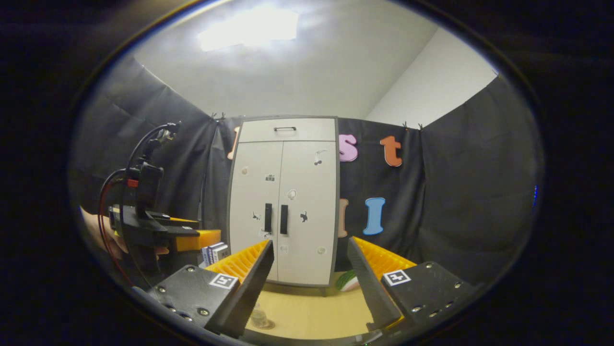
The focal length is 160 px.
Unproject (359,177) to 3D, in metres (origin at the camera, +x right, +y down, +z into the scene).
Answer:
(0.365, 0.006, 1.023)

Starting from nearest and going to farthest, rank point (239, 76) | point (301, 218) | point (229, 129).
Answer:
point (301, 218)
point (229, 129)
point (239, 76)

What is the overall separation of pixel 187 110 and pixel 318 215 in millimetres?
1332

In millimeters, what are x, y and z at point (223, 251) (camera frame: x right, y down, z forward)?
(-533, 538, 765)

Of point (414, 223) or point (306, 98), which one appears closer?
point (414, 223)

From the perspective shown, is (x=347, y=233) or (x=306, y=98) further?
(x=306, y=98)

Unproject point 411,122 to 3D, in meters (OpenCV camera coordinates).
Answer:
(1.138, -0.665, 1.289)

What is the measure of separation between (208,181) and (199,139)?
0.430 m

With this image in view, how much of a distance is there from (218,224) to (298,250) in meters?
0.834

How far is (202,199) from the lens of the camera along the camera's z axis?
3.633 ft

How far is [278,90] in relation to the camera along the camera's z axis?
6.733ft

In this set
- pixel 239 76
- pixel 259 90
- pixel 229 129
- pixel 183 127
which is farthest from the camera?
pixel 259 90

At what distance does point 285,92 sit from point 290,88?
0.128 m

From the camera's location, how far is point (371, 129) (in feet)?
3.667

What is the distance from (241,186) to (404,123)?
1.466 m

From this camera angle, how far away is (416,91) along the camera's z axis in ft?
3.828

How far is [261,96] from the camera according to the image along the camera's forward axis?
7.103 feet

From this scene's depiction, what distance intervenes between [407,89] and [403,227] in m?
1.811

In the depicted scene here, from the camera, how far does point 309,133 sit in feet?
2.521

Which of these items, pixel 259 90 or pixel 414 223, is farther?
pixel 259 90

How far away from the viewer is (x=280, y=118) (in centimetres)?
81.3

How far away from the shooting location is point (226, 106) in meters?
2.308

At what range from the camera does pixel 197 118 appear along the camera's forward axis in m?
1.007
